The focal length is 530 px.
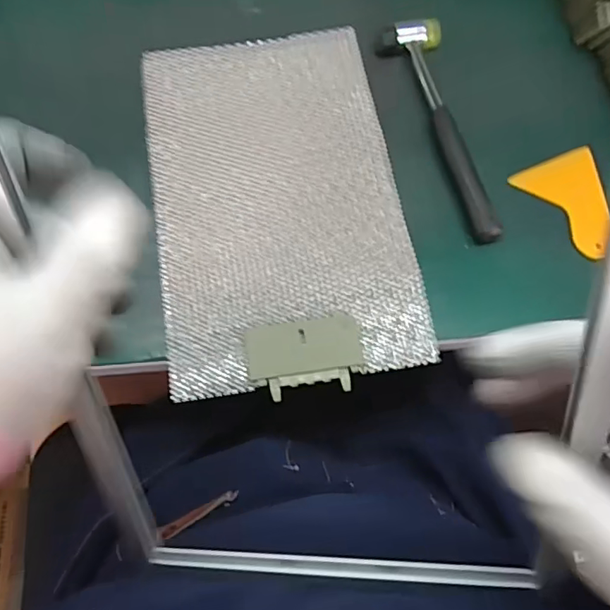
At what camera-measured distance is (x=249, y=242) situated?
1.426ft

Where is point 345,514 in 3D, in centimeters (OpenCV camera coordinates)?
(2.5, 12.9, 32.4)

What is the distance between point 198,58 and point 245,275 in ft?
0.769

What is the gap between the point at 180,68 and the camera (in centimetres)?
49.9

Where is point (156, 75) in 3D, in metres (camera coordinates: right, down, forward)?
(-0.138, -0.213, 0.492)

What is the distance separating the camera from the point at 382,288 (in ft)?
1.383

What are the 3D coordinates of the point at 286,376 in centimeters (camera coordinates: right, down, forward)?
(-1.4, 5.3, 38.8)

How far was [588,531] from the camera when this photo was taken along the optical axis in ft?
0.588

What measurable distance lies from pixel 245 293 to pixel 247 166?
0.127 m

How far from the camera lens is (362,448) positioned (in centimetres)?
44.3

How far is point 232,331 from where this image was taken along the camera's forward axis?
1.323 ft

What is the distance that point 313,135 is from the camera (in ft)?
1.587

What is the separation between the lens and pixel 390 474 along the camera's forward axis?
37.5 centimetres

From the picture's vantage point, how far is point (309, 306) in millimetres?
414

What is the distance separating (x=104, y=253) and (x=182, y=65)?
39.8 cm

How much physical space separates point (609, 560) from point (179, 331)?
302 mm

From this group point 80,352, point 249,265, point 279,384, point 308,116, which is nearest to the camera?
point 80,352

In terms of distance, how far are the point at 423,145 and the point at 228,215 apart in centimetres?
18.8

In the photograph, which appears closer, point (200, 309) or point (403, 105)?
point (200, 309)

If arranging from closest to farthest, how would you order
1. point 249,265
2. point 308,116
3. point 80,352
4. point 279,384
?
1. point 80,352
2. point 279,384
3. point 249,265
4. point 308,116

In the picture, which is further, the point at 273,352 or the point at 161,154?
the point at 161,154

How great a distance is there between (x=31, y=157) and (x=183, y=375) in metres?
0.225
